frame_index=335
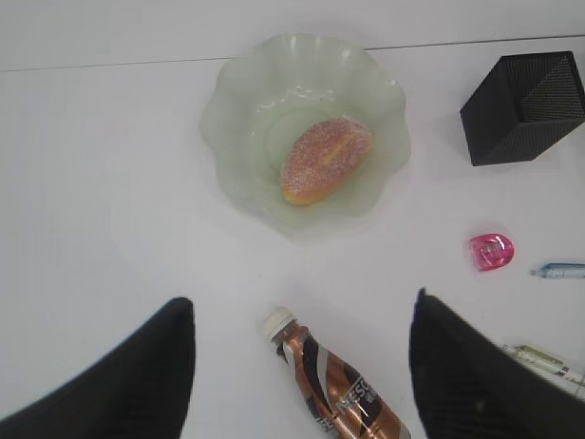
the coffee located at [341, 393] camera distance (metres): 0.413
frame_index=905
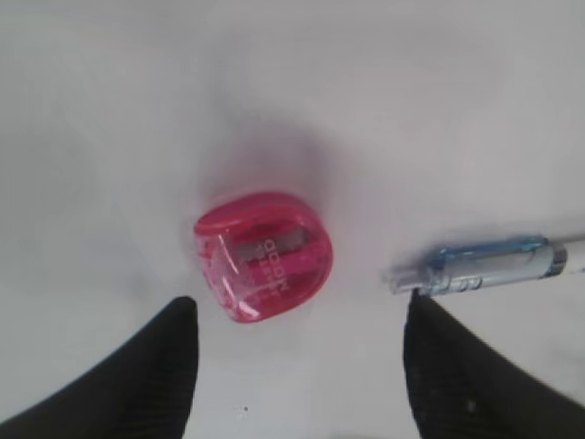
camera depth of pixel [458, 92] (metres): 0.147
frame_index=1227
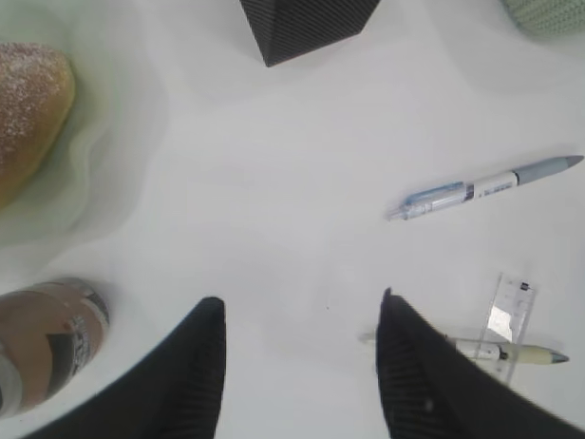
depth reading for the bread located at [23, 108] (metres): 0.247
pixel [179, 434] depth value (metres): 0.077
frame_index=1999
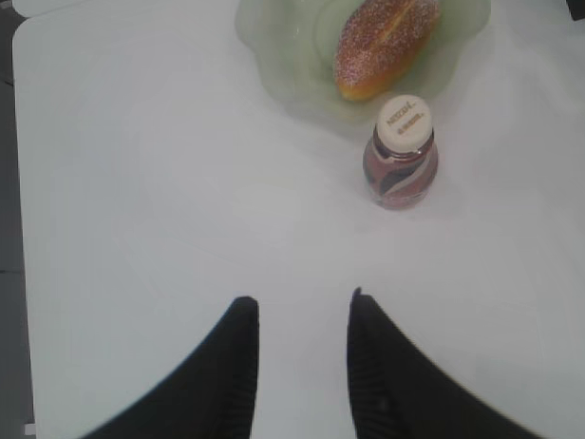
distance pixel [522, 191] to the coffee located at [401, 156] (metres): 0.177
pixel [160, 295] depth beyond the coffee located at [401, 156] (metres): 0.173
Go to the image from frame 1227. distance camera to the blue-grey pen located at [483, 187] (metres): 0.320
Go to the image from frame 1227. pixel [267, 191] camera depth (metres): 0.313
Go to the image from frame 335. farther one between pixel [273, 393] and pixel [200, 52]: pixel [200, 52]
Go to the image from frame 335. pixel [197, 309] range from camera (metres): 0.483
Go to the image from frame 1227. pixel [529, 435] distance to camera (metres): 0.065
